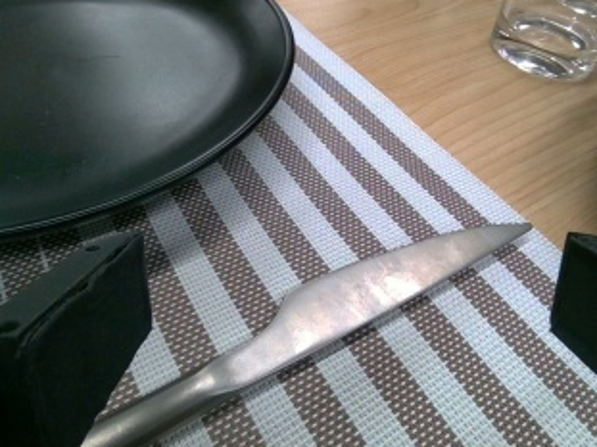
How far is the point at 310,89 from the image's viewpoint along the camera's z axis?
20.9cm

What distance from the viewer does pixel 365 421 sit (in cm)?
11.3

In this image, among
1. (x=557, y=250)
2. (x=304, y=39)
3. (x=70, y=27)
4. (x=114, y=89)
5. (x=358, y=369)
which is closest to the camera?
(x=358, y=369)

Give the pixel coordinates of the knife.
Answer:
[329, 313]

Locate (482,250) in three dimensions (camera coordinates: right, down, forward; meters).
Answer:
(0.067, 0.010, 0.148)

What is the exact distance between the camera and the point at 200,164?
0.132 metres

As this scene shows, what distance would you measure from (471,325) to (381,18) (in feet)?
0.693

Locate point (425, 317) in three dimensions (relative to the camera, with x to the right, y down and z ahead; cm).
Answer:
(4.1, 3.1, 13.4)

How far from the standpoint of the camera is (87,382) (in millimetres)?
68

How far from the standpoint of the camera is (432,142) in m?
0.190

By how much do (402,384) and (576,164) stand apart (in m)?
0.144

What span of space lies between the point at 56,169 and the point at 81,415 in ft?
0.373

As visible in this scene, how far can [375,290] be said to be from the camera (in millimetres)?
132

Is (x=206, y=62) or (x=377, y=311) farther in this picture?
(x=206, y=62)

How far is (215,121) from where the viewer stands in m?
0.164

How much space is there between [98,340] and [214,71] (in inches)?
6.03

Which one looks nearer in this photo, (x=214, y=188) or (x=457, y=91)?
(x=214, y=188)

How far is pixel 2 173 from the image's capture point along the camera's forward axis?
150 mm
